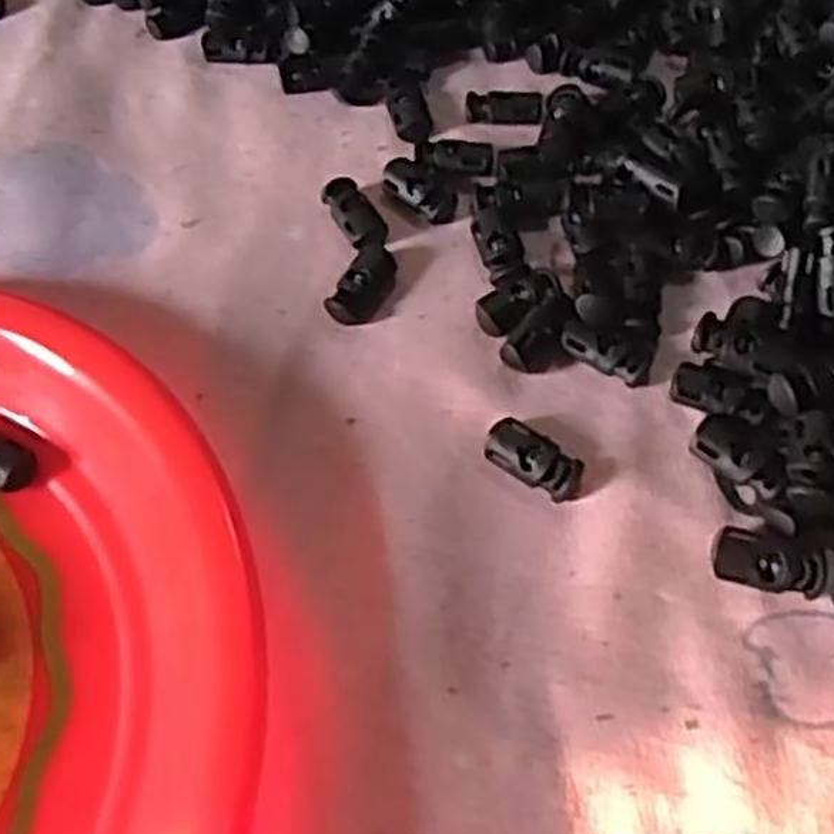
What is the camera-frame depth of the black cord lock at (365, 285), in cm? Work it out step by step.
Edge pixels: (390, 250), (341, 324)
Physical size across the line of sight: about 2.9 cm
Apparent size = sqrt((390 - 341)^2 + (324 - 250)^2) = 89 px
Focal length: about 1010 px
Depth = focal length * physical size / apparent size = 1010 * 2.9 / 89 = 32.9 cm
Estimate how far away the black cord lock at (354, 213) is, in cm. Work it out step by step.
Edge pixels: (333, 178), (379, 244)
Physical size across the line of sight: about 2.8 cm
Apparent size = sqrt((379 - 333)^2 + (244 - 178)^2) = 80 px
Depth = focal length * physical size / apparent size = 1010 * 2.8 / 80 = 35.4 cm
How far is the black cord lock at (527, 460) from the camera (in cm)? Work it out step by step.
Edge pixels: (487, 431), (580, 489)
Physical size across the line of sight: about 3.1 cm
Apparent size = sqrt((580 - 487)^2 + (489 - 431)^2) = 110 px
Depth = focal length * physical size / apparent size = 1010 * 3.1 / 110 = 28.5 cm
